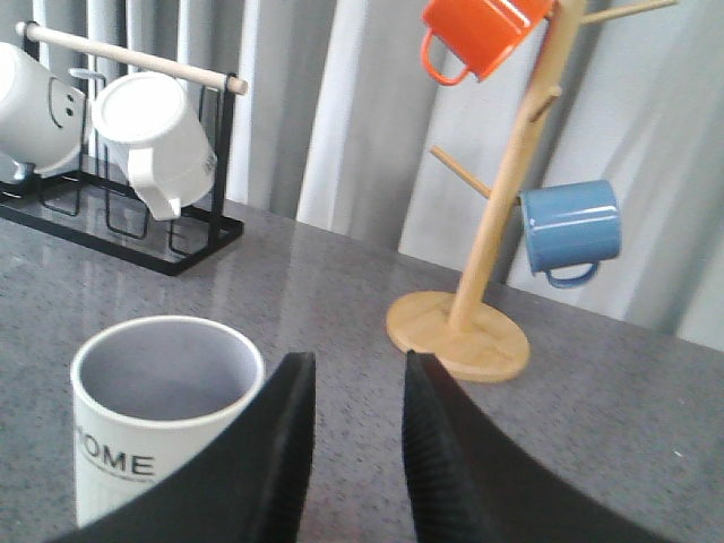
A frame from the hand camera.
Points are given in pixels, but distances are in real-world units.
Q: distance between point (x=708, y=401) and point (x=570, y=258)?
Approximately 20.1 cm

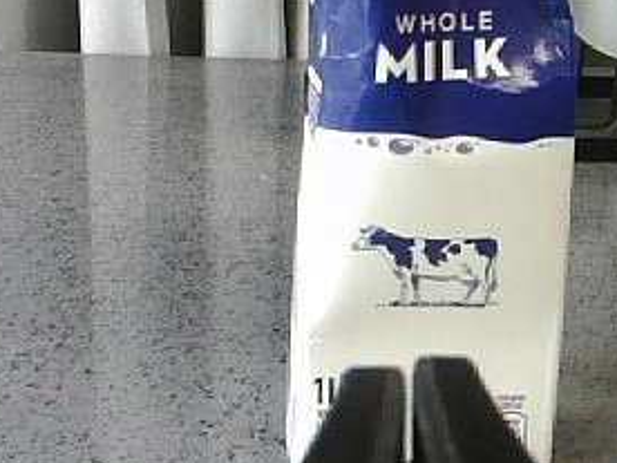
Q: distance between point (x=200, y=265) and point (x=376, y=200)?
Approximately 19.2 cm

